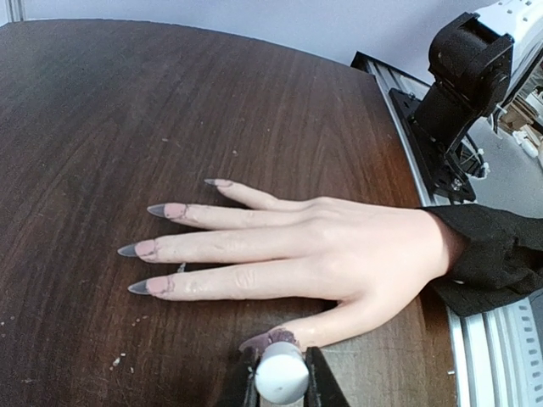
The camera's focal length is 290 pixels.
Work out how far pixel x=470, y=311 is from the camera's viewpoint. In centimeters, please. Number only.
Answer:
15.4
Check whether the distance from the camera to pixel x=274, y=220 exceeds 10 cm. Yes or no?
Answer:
yes
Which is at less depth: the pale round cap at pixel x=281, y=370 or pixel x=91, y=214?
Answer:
pale round cap at pixel x=281, y=370
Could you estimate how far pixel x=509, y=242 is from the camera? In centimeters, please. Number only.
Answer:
16.4
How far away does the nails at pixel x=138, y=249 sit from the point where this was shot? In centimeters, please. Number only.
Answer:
12.9
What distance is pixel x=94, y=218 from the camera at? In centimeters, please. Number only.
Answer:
15.0
